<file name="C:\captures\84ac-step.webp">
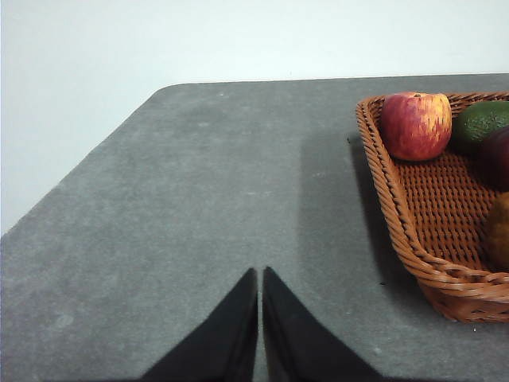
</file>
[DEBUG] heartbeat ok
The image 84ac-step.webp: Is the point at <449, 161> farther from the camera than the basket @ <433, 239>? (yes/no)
yes
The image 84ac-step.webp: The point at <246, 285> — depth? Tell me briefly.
The depth is 10.6 centimeters.
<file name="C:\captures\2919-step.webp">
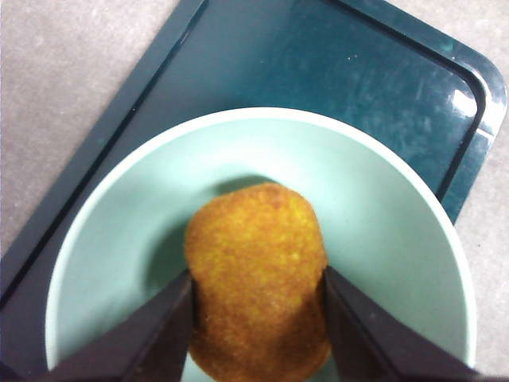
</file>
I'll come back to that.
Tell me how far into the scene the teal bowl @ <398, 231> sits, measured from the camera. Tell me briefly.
The teal bowl @ <398, 231> sits about 12.4 centimeters away.
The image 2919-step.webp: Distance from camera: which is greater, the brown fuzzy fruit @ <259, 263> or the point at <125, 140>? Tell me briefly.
The farther one is the point at <125, 140>.
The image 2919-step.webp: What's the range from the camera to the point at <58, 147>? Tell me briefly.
Approximately 17.0 centimeters.
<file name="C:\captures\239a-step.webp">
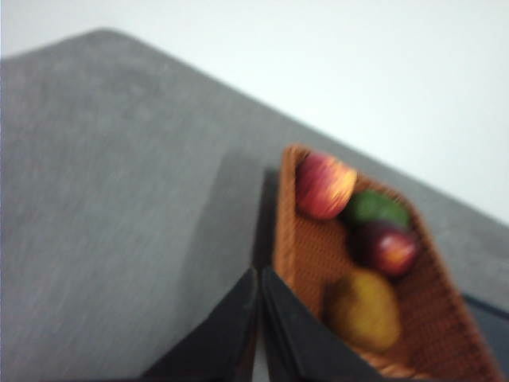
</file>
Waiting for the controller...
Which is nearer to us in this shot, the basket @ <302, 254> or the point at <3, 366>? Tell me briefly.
I'd say the point at <3, 366>.
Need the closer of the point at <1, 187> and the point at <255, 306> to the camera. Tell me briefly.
Pretty sure it's the point at <255, 306>.
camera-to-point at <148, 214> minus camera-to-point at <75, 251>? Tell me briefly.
By about 6.5 centimeters.
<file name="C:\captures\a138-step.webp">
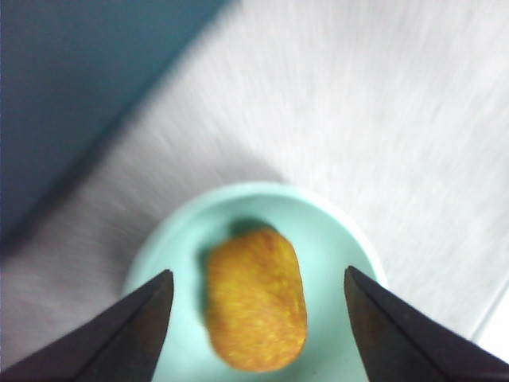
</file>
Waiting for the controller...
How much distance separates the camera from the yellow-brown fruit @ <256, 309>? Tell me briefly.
Maybe 17.0 centimeters.
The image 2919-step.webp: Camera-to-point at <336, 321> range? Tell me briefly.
It's 10.2 centimeters away.
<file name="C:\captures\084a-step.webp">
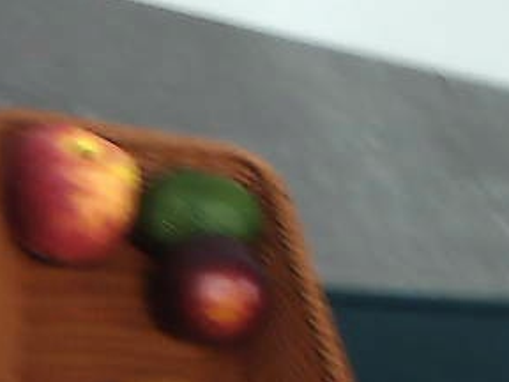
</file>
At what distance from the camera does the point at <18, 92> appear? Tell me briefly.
Somewhere near 59.6 centimeters.
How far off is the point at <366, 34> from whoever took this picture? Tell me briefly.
Close to 87.2 centimeters.
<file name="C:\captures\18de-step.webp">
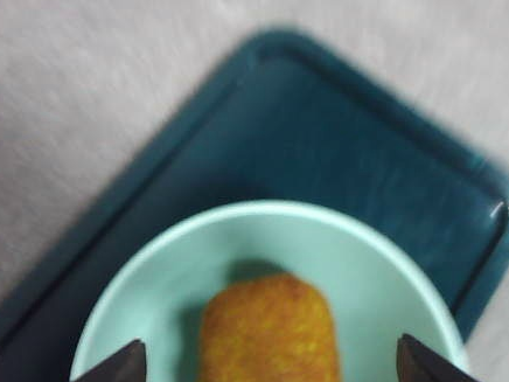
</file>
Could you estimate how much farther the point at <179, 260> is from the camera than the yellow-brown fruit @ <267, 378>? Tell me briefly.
Depth difference is 2.6 centimeters.
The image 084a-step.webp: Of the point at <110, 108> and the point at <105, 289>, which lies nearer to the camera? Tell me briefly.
The closer one is the point at <105, 289>.
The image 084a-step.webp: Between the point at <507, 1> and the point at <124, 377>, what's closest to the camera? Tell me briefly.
The point at <124, 377> is closer to the camera.
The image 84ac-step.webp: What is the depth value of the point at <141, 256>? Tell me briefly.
It's roughly 30.3 centimeters from the lens.
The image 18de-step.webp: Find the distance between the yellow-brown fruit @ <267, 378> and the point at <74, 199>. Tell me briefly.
Best guess: 12.1 centimeters.
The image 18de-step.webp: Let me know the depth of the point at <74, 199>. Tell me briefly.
Approximately 23.6 centimeters.
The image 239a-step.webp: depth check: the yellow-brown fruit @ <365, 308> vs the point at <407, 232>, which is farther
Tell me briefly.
The point at <407, 232> is the farther one.
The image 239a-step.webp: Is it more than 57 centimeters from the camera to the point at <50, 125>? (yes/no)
no
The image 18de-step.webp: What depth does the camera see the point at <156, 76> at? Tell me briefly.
About 26.3 centimeters from the camera.
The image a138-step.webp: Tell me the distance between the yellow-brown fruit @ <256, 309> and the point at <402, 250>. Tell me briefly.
It comes to 11.2 centimeters.
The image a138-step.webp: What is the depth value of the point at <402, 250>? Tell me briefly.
I'd estimate 23.1 centimeters.
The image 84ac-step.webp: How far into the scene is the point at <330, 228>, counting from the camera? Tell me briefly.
32.0 centimeters.
